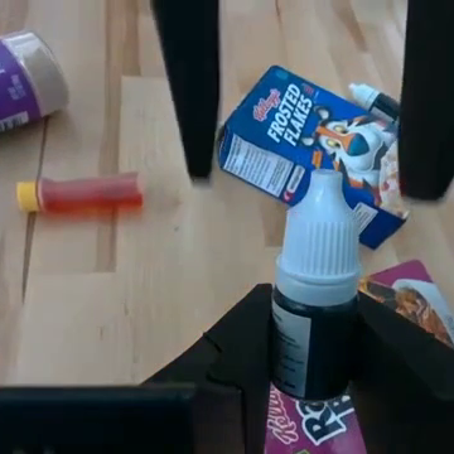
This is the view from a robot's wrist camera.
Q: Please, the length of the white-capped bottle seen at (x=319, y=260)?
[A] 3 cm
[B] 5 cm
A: B
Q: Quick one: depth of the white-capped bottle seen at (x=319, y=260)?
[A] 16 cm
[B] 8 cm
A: B
